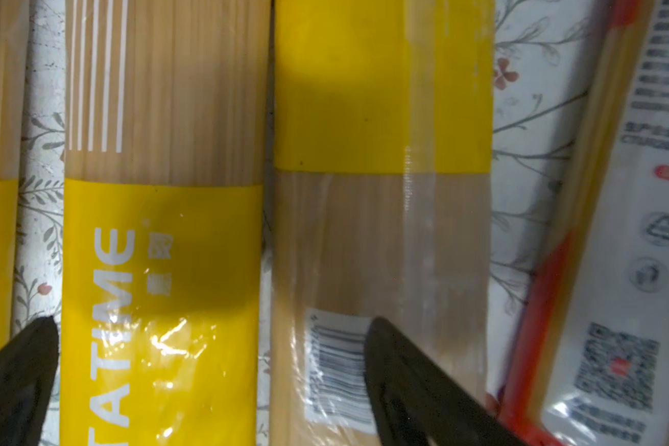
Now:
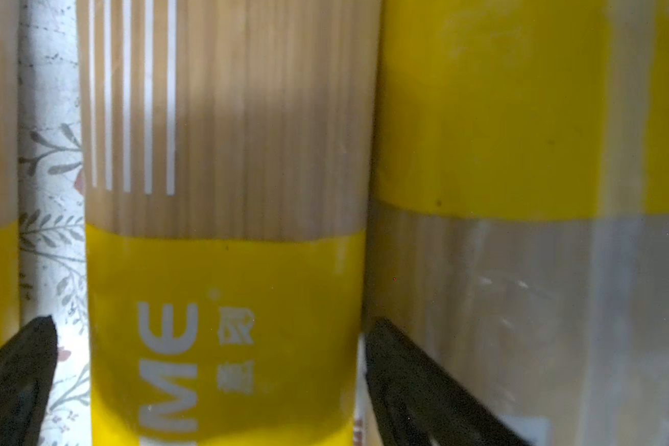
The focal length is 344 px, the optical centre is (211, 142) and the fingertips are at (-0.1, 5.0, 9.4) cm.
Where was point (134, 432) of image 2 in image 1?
[88, 324]
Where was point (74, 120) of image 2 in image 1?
[62, 109]
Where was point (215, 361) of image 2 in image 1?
[145, 271]
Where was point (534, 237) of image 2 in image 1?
[362, 185]
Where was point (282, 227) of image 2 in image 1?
[195, 176]
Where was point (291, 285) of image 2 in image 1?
[199, 216]
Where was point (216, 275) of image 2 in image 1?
[148, 209]
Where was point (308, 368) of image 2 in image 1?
[211, 277]
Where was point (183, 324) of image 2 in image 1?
[124, 244]
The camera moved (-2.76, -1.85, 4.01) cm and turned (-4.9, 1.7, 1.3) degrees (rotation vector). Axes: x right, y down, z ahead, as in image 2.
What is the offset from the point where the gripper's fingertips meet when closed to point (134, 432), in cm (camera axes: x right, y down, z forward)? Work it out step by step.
Match in image 1: (88, 324)
Lens distortion: small
Without the rotation = (88, 324) rotated by (4.9, -1.7, -1.3) degrees = (85, 292)
Disparity in y = 292 - 432 = -140 px
Pixels from centre = 292 - 142 = 150 px
Depth = (focal length × move down - pixels from centre × move ahead) / disparity = (344 × (-1.85) - 150 × 4.01) / (-140) = (-636.4 - 601.5) / (-140) = -1237.9 / (-140) = 8.8 cm
Right of the camera ≈ -2.0 cm
Down from the camera ≈ 7.0 cm
Offset = (right, down, depth) - fingertips = (-2.0, 7.0, 8.8) - (-0.1, 5.0, 9.4) = (-1.9, 2.0, -0.6) cm
Would the fingertips close on that exact spot? maybe
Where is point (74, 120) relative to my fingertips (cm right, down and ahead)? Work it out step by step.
Match in image 1: (62, 109)
Lens distortion: small
Without the rotation = (62, 109) rotated by (4.9, -1.7, -1.3) degrees = (47, 82)
Disparity in y = 82 - 120 = -38 px
Pixels from centre = 82 - 142 = -60 px
Depth = (focal length × move down - pixels from centre × move ahead) / disparity = (344 × (-1.85) - (-60) × 4.01) / (-38) = (-636.4 - (-240.6)) / (-38) = -395.8 / (-38) = 10.4 cm
Right of the camera = (x - centre x) × depth / focal length = (74 - 211) × 10.4 / 344 = -4.1 cm
Down from the camera = (y - centre y) × depth / focal length = (120 - 142) × 10.4 / 344 = -0.7 cm
Offset = (right, down, depth) - fingertips = (-4.1, -0.7, 10.4) - (-0.1, 5.0, 9.4) = (-4.0, -5.7, 1.0) cm
Would the fingertips close on that exact spot? no
